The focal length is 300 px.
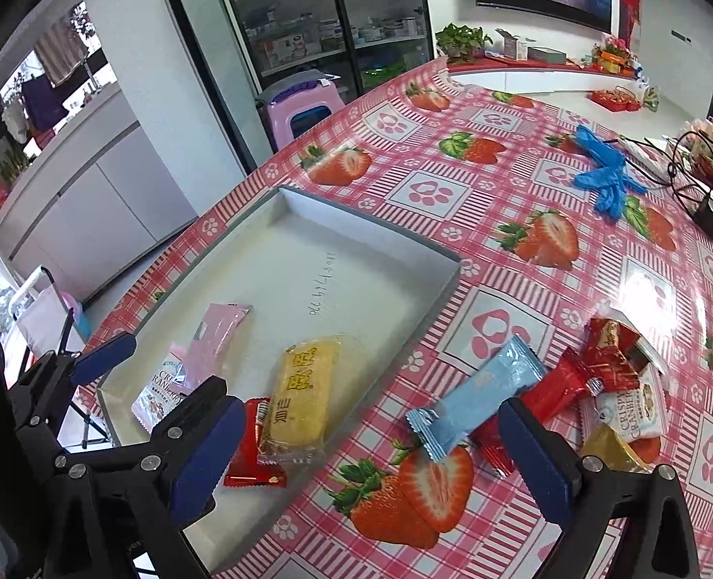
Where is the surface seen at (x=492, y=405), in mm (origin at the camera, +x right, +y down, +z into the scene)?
(84, 71, 164)

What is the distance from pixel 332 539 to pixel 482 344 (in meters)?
0.170

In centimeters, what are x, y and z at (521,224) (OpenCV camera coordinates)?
(15.8, -6.6, 25.8)

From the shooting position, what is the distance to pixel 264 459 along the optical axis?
0.154 meters

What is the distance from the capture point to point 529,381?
166mm

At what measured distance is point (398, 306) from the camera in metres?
0.229

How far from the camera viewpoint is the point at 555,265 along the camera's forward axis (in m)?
0.224

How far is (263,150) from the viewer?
1.070 m

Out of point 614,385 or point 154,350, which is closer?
point 614,385

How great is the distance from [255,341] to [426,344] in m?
0.136

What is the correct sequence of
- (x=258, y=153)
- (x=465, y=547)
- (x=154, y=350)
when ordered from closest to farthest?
(x=465, y=547) < (x=154, y=350) < (x=258, y=153)

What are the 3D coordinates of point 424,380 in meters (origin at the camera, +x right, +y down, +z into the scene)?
(0.046, 0.062, 0.195)

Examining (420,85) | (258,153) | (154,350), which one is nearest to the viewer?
(154,350)

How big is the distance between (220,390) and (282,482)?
0.266ft

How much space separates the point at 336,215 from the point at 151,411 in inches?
9.37

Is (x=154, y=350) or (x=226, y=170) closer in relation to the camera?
(x=154, y=350)

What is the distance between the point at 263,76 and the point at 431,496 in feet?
5.144

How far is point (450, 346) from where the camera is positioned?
20.6cm

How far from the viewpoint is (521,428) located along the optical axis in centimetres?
8.2

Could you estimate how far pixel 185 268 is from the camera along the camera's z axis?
0.920 ft

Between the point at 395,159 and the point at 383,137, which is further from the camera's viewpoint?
the point at 383,137

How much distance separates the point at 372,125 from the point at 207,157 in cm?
90.6

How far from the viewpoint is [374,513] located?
0.494 feet
